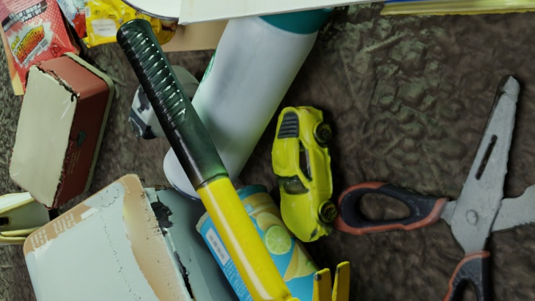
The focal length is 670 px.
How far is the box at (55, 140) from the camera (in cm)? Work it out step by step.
Edge pixels: (78, 55), (40, 203)
Real size across the line of sight ≈ 17.6 cm
Size in the image = sqrt((78 - 40)^2 + (203 - 55)^2) = 153 px
Distance from the camera = focal length * real size / size in the image = 670 * 17.6 / 153 = 77.1 cm
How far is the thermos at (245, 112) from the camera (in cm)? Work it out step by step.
Edge pixels: (282, 13), (190, 197)
Real size across the line of sight ≈ 16.2 cm
Size in the image = sqrt((282 - 190)^2 + (197 - 13)^2) = 206 px
Distance from the camera = focal length * real size / size in the image = 670 * 16.2 / 206 = 52.7 cm
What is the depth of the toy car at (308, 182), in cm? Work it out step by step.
Edge pixels: (298, 106), (308, 242)
Real size across the line of sight ≈ 10.5 cm
Size in the image = sqrt((308 - 298)^2 + (242 - 106)^2) = 136 px
Distance from the camera = focal length * real size / size in the image = 670 * 10.5 / 136 = 51.7 cm
